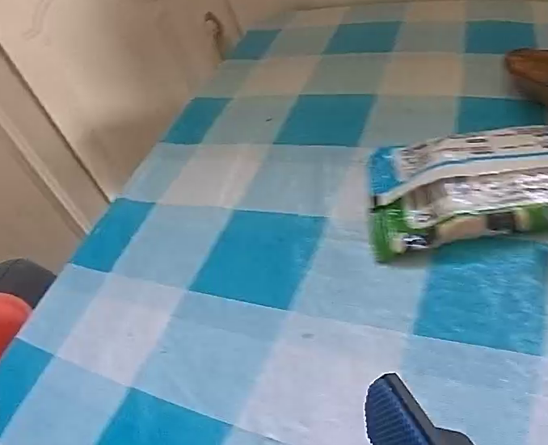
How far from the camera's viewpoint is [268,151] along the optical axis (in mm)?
308

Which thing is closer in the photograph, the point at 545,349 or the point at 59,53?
the point at 545,349

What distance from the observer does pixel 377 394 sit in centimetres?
10.9

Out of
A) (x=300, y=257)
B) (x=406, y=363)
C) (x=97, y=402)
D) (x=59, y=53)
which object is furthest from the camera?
(x=59, y=53)

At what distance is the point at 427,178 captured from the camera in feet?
0.762

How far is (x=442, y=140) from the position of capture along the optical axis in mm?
250

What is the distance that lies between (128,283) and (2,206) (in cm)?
58.2

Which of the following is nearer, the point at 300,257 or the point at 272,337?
the point at 272,337

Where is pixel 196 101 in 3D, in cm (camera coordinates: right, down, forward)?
(-6.0, -9.7, 38.5)

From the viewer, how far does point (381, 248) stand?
227 mm

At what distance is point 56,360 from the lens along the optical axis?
234 millimetres

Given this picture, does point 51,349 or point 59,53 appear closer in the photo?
point 51,349

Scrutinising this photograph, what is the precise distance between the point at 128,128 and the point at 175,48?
19.9 centimetres

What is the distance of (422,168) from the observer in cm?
24.0

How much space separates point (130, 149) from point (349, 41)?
483 millimetres

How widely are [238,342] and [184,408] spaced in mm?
37

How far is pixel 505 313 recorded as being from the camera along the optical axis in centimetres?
18.7

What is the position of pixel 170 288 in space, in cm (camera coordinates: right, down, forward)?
(-5.2, 3.4, 24.9)

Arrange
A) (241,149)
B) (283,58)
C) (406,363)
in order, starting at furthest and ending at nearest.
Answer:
(283,58)
(241,149)
(406,363)

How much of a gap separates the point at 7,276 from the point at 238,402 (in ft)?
1.430

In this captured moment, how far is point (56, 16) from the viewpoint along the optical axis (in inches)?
22.93

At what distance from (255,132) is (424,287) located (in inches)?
6.52

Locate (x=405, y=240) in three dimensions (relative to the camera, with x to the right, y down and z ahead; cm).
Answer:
(6.0, 0.7, 22.0)
